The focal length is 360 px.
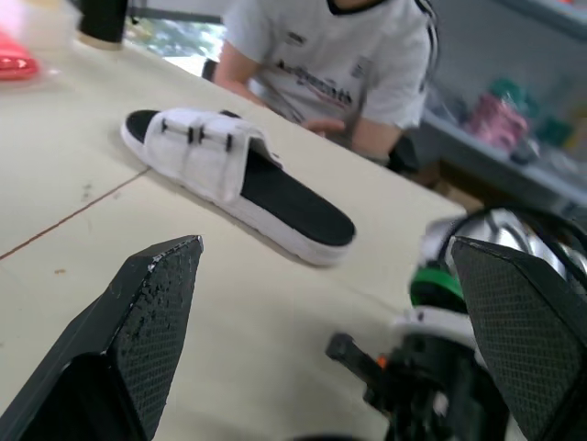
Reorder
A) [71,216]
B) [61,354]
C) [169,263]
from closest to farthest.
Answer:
[61,354]
[169,263]
[71,216]

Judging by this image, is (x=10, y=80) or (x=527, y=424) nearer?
(x=527, y=424)

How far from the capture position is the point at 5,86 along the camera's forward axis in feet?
1.194

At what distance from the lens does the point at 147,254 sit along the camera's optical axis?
0.253 feet

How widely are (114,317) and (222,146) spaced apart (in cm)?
26.7

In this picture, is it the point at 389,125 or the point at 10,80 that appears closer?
the point at 10,80

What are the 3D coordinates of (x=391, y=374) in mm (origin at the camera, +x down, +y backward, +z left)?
(76, -181, -47)

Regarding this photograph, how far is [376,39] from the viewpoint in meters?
0.765

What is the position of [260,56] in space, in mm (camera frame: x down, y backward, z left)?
(-369, -808, 82)

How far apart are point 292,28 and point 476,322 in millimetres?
823

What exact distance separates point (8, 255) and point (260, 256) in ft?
0.574

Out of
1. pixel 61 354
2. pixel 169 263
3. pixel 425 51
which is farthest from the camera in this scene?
pixel 425 51

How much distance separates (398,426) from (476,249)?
0.120m

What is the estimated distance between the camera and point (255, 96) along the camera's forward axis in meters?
0.841

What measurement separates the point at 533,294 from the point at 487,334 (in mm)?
21

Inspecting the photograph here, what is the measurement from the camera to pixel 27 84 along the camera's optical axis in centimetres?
38.2

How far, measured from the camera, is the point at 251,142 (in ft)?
1.122

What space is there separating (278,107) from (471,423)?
31.45 inches

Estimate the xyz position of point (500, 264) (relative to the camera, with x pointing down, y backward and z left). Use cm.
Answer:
(0.9, -8.0, -4.5)

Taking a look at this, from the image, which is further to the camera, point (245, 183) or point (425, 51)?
point (425, 51)

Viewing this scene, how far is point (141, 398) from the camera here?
6.5 centimetres

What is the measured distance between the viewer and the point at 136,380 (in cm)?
6.4

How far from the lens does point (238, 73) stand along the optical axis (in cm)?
81.8
